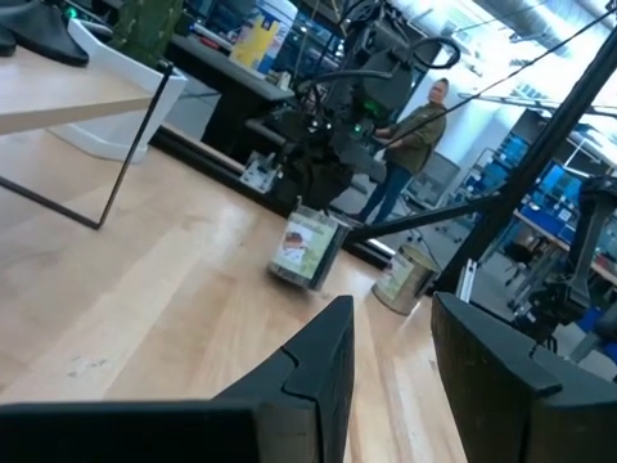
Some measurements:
1. For pixel (396,284) and pixel (482,338), which is farther from the camera?
pixel (396,284)
2. How far does the camera sit from pixel (364,160), in centimeters? Roughly is fine. Say it as you would aloud.
fifty centimetres
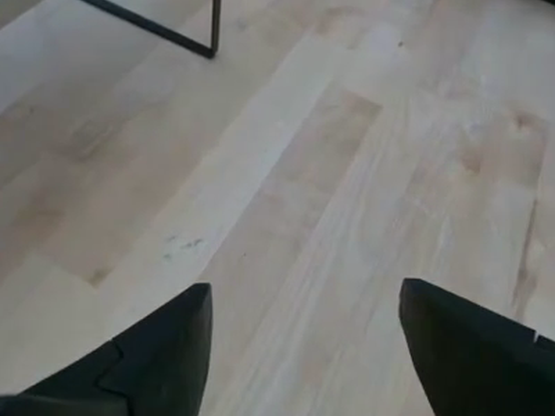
3. For pixel (107,17) and pixel (157,350), which is farther from the camera?
pixel (107,17)
4. How far does the camera sit from pixel (332,404), in centimeters? Roughly is fine. Say it as you would aloud.
twenty-five centimetres
